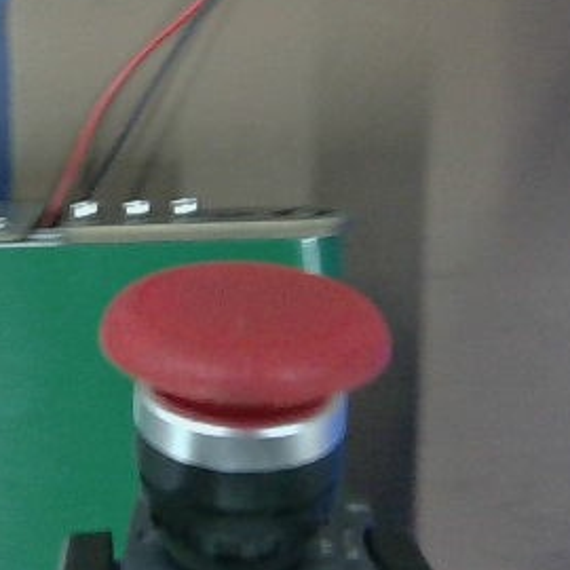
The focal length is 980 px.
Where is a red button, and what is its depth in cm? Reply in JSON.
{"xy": [250, 343], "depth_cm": 13.7}
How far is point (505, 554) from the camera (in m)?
0.367
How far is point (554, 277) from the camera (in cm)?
34.7
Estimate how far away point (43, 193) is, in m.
0.348
